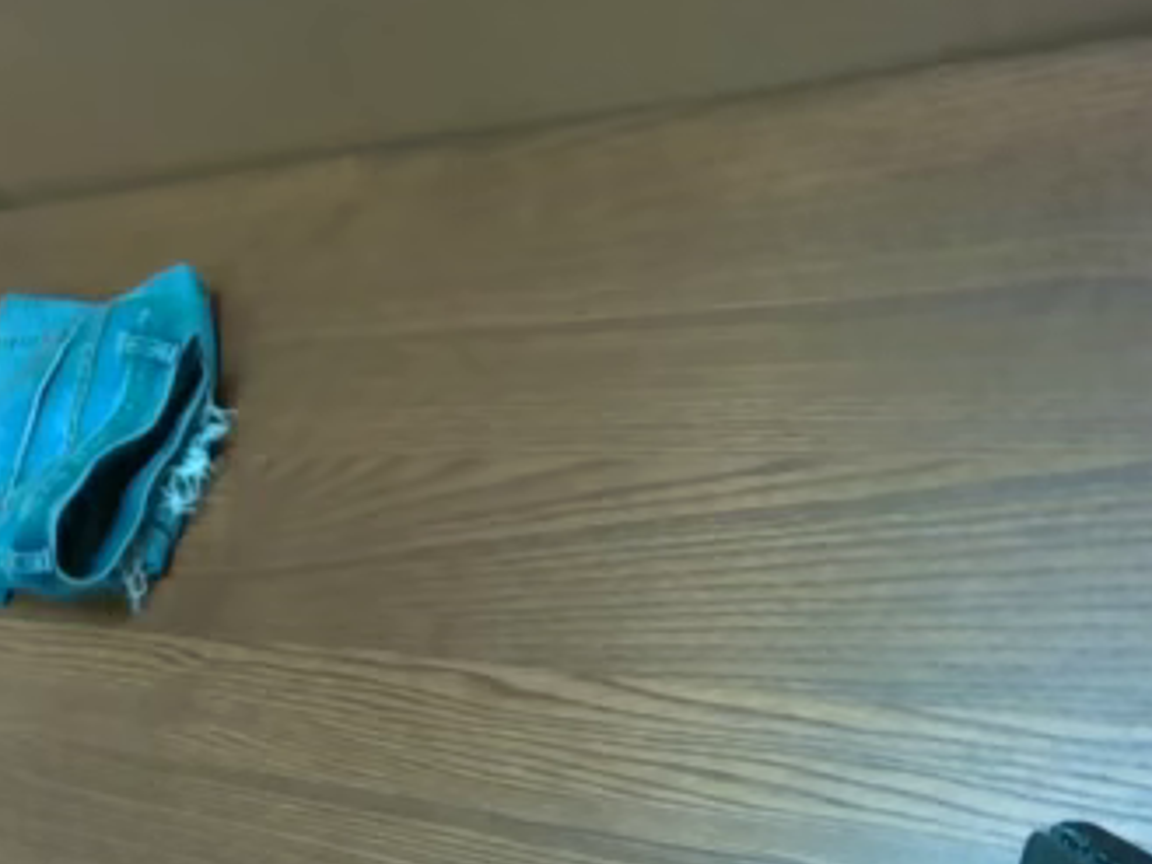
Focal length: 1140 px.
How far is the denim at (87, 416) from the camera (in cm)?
75.2
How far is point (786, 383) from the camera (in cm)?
58.4
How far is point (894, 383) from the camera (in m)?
0.558
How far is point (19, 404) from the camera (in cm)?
76.4
